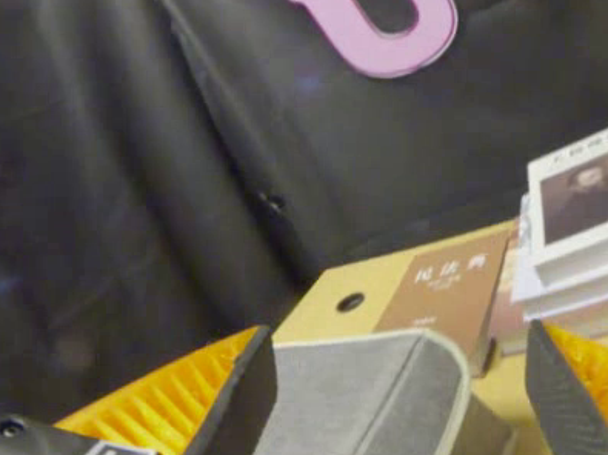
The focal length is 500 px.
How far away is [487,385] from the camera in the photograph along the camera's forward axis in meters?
0.479

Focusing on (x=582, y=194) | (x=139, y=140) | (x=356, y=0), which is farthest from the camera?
(x=139, y=140)

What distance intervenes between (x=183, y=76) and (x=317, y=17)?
39.0cm

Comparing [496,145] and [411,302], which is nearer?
[411,302]

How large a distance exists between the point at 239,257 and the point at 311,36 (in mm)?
570

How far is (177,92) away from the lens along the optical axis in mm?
1116

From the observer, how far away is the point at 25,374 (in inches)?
32.12

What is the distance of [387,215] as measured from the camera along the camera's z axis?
1084 mm

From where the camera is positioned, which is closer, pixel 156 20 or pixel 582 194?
pixel 582 194

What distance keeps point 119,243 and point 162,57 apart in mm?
503

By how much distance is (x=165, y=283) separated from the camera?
1.054 meters

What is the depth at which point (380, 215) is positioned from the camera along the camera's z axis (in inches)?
43.04

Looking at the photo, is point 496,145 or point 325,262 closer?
point 496,145

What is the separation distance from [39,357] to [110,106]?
63.5cm

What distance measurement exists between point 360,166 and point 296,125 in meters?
0.182

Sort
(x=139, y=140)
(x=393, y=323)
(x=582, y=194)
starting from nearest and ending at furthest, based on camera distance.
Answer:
(x=582, y=194) → (x=393, y=323) → (x=139, y=140)

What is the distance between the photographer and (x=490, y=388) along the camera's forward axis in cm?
47.3

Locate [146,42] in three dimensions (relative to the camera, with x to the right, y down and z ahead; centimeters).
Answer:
(-39.6, -48.3, 109.7)

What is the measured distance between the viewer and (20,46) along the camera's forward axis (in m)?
0.948

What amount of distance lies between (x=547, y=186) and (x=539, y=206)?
4.5 cm

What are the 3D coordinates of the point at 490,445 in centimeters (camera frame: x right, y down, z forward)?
(13.9, 21.5, 36.4)

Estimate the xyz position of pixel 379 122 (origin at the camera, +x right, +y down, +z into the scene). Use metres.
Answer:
(0.147, -0.238, 0.971)

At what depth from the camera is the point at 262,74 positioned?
1.076 metres
